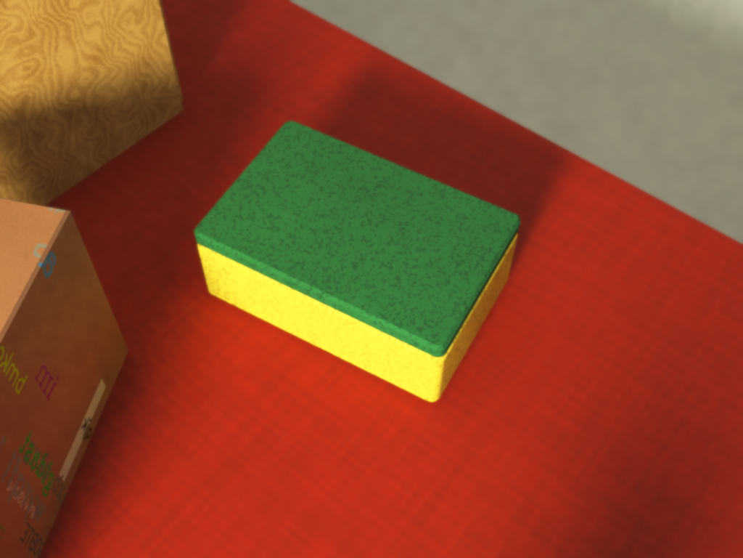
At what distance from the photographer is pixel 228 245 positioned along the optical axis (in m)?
0.280

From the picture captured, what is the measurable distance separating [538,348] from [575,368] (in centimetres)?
1.4

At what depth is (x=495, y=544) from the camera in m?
0.262

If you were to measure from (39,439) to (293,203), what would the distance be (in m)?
0.103

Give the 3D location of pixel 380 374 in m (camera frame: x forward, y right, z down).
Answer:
(0.289, 0.003, 0.030)

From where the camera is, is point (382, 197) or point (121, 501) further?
point (382, 197)

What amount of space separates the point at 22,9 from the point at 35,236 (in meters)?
0.087

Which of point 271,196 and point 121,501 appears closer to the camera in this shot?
point 121,501

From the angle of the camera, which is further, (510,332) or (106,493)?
(510,332)

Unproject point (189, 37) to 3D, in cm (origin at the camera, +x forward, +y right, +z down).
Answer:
(38.6, -7.7, -10.2)

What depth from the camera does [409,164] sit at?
345 mm

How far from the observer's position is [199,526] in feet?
0.867

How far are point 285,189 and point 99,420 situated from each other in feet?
0.304

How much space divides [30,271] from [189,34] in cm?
19.0

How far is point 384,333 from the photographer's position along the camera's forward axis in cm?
26.8

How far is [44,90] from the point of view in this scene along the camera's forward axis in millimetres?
302

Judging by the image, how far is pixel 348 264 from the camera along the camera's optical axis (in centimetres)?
27.6

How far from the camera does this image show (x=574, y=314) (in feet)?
1.007

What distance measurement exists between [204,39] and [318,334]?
0.527 ft

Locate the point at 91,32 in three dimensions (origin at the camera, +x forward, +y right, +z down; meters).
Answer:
(0.303, -0.093, -0.082)

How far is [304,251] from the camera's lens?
0.913ft
